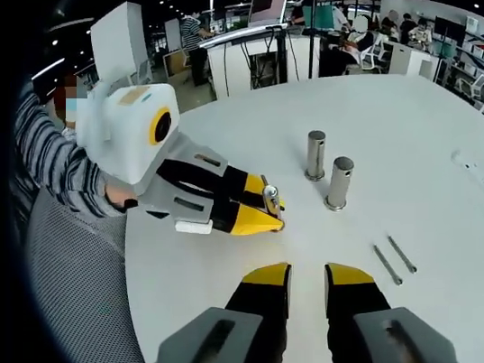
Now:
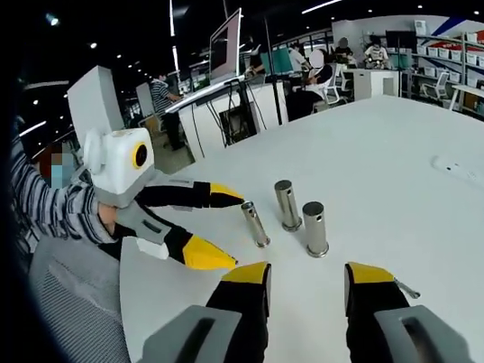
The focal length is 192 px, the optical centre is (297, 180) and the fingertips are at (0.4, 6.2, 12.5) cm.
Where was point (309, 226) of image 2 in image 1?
[335, 179]
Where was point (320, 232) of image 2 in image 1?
[343, 187]
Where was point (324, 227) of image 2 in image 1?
[348, 183]
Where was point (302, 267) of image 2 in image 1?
[318, 219]
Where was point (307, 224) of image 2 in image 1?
[334, 177]
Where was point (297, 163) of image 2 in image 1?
[327, 118]
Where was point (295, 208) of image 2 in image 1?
[322, 159]
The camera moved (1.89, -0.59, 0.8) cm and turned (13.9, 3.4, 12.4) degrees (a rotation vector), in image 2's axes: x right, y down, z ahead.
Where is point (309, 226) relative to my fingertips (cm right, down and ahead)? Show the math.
In image 1: (335, 179)
Lens distortion: small
Corrected for the turn = (335, 179) rotated by (-13.9, -3.4, -12.4) degrees = (328, 219)
Parallax in x = 328 - 309 = 19 px
Pixels from centre = 328 - 297 = 31 px
Depth = (focal length * move right - pixels from centre * move ahead) / parallax = (192 * 1.89 - 31 * 0.8) / 19 = (362.88 - 24.8) / 19 = 338.08 / 19 = 17.8 cm
Right of the camera ~ 1.2 cm
Down from the camera ~ 4.4 cm
Offset = (right, down, depth) - fingertips = (1.2, 4.4, 17.8) - (0.4, 6.2, 12.5) = (0.8, -1.8, 5.3) cm
Between the fingers? no
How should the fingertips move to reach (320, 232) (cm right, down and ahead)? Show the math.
In image 1: (343, 187)
Lens distortion: small
Corrected for the turn = (343, 187) rotated by (-13.9, -3.4, -12.4) degrees = (338, 225)
Parallax in x = 338 - 320 = 18 px
Pixels from centre = 338 - 297 = 41 px
Depth = (focal length * move right - pixels from centre * move ahead) / parallax = (192 * 1.89 - 41 * 0.8) / 18 = (362.88 - 32.8) / 18 = 330.08 / 18 = 18.3 cm
Right of the camera ~ 2.3 cm
Down from the camera ~ 5.2 cm
Offset = (right, down, depth) - fingertips = (2.3, 5.2, 18.3) - (0.4, 6.2, 12.5) = (1.9, -1.0, 5.8) cm
Between the fingers? no
